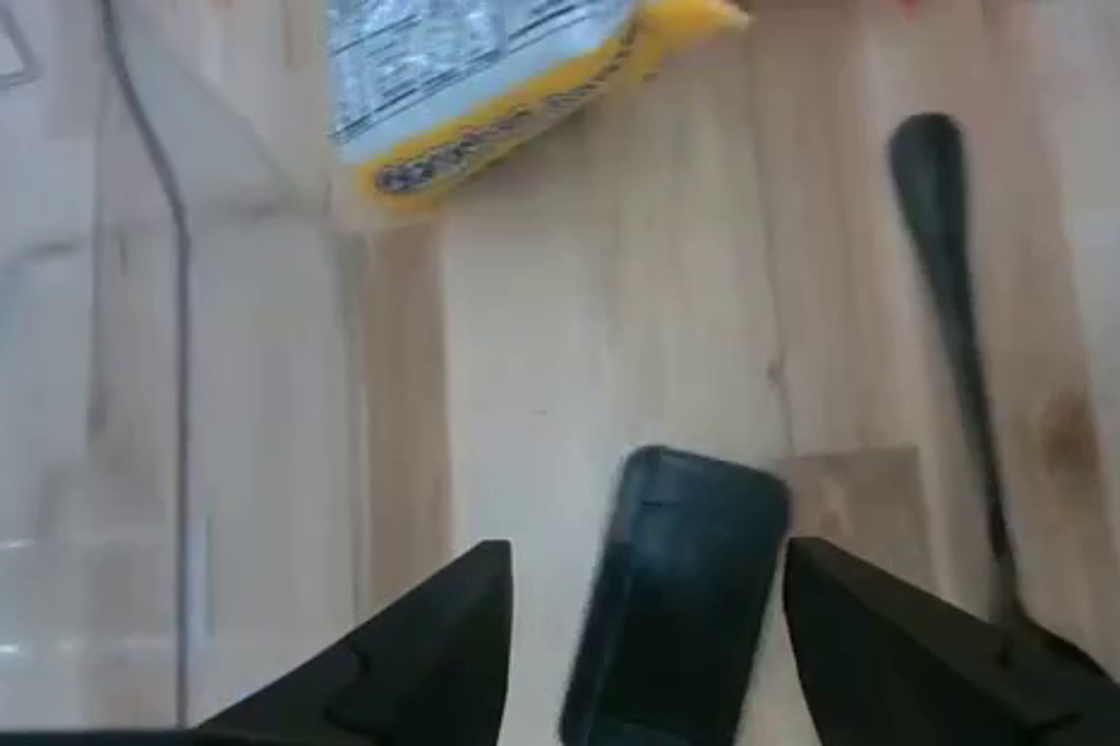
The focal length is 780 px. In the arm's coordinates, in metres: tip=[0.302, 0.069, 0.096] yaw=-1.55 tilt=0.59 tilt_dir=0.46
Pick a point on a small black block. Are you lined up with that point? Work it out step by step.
Small black block: pixel (679, 622)
Spot straight below the gripper: (689, 576)
Error right in the picture: about -0.002 m
Error up in the picture: about -0.008 m
Picture right, in the arm's axes = (cos(yaw), sin(yaw)) = (cos(-1.55), sin(-1.55)) = (0.021, -1.000)
Picture up, in the arm's axes = (-sin(yaw), cos(yaw)) = (1.000, 0.021)
Move = error right * picture right + error up * picture up = -0.002 * (0.021, -1.000) + (-0.008) * (1.000, 0.021) = (-0.008, 0.002) m
Goal = tip + move = (0.302, 0.069) + (-0.008, 0.002) = (0.294, 0.071) m
Length of the move = sqrt((-0.008)^2 + 0.002^2) = 0.008 m
Lined up (within 0.02 m)? 0.008 < 0.02, so yes
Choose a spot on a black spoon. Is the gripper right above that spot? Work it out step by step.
Black spoon: pixel (958, 361)
Spot straight below the gripper: (689, 576)
Error right in the picture: about 0.060 m
Error up in the picture: about 0.057 m
Picture right, in the arm's axes = (cos(yaw), sin(yaw)) = (cos(-1.55), sin(-1.55)) = (0.021, -1.000)
Picture up, in the arm's axes = (-sin(yaw), cos(yaw)) = (1.000, 0.021)
Move = error right * picture right + error up * picture up = 0.060 * (0.021, -1.000) + 0.057 * (1.000, 0.021) = (0.058, -0.059) m
Goal = tip + move = (0.302, 0.069) + (0.058, -0.059) = (0.360, 0.010) m
Length of the move = sqrt(0.058^2 + (-0.059)^2) = 0.083 m
Lined up (within 0.02 m)? 0.083 >= 0.02, so no
